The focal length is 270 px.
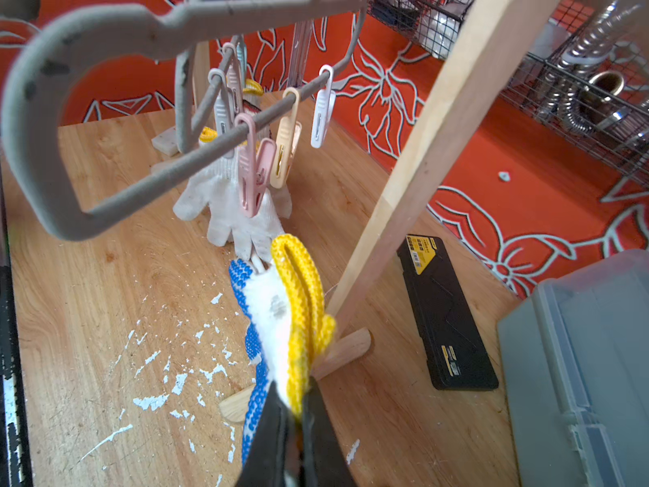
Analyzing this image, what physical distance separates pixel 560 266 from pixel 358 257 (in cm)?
50.4

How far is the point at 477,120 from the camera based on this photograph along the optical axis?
129mm

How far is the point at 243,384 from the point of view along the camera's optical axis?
1.127 feet

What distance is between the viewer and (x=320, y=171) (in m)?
0.625

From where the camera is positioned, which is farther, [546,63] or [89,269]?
[89,269]

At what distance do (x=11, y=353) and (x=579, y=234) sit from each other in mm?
817

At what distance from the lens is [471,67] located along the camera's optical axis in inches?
4.10

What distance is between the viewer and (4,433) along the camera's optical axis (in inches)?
10.04

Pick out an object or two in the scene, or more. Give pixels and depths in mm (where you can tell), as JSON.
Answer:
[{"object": "peach clip", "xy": [286, 157]}, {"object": "grey hanger", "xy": [19, 109]}, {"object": "pink clip", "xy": [252, 177]}, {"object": "dotted glove", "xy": [269, 321]}, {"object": "wooden post", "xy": [440, 126], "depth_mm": 120}]

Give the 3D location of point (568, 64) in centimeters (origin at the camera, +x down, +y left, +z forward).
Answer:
(-16.2, -23.3, 28.9)

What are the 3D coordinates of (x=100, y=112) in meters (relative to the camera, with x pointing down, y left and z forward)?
(-0.292, 0.536, 0.585)

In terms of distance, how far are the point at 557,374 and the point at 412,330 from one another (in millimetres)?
167

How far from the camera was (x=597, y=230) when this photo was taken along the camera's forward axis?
0.468m

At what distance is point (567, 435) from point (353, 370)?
23.0 centimetres

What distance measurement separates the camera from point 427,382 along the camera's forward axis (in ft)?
1.365

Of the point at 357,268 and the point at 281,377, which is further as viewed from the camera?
the point at 357,268

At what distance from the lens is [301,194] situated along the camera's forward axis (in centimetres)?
56.6

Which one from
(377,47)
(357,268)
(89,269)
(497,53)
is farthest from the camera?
(377,47)
